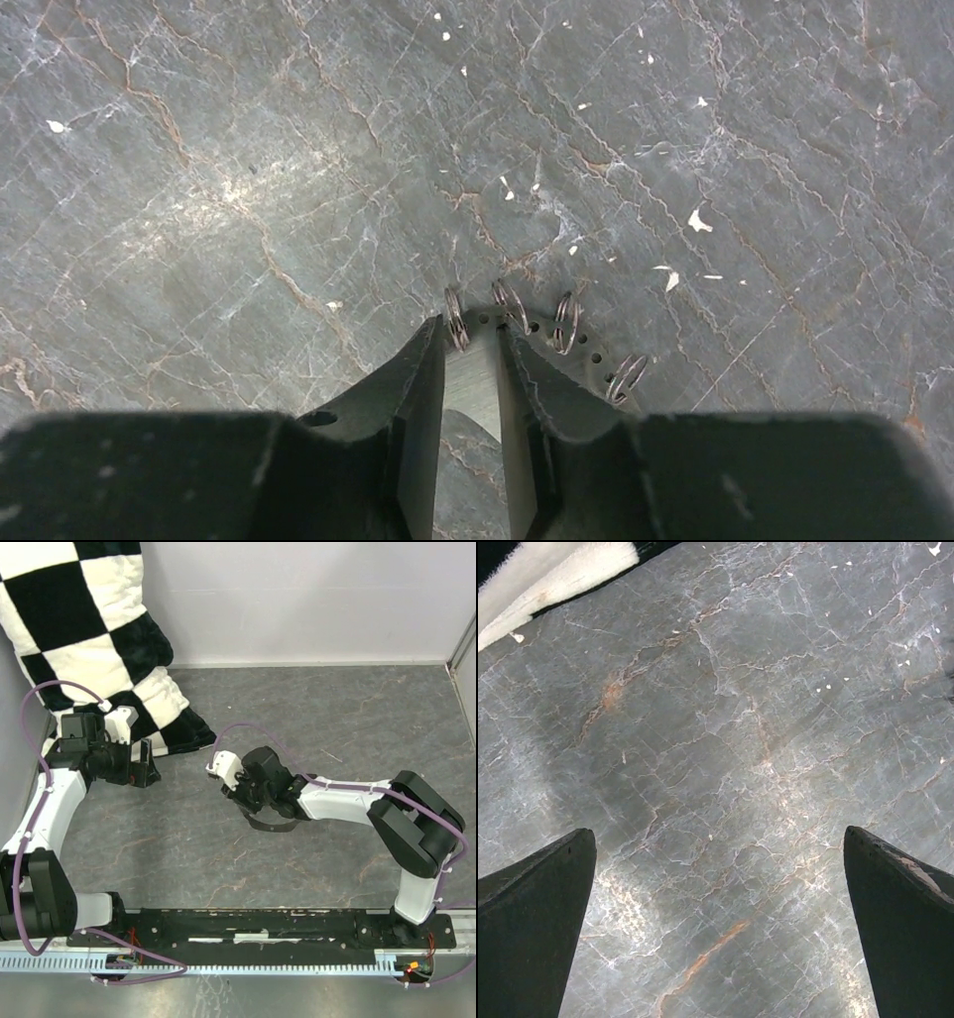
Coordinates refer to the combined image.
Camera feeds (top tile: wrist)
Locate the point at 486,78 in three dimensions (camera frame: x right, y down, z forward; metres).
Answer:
(0.004, -0.070, 0.175)

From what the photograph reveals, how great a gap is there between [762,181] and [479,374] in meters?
0.135

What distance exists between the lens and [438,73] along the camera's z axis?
0.172m

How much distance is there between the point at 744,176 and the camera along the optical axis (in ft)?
0.624

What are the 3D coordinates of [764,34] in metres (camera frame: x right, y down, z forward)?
(0.113, -0.093, 0.188)

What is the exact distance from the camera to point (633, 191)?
0.184m

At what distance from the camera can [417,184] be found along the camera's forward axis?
17.3 centimetres

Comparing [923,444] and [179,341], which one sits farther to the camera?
[923,444]

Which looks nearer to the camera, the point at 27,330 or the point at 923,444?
the point at 27,330

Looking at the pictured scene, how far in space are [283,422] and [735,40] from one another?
21.5 centimetres

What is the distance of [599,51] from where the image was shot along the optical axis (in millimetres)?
180

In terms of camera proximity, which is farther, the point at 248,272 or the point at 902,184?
the point at 902,184

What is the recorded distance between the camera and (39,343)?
16.0 cm

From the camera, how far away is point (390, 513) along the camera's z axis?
2.43 inches

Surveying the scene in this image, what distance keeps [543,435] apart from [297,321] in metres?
0.128

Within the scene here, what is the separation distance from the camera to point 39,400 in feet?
0.527

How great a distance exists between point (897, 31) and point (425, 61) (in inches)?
7.52
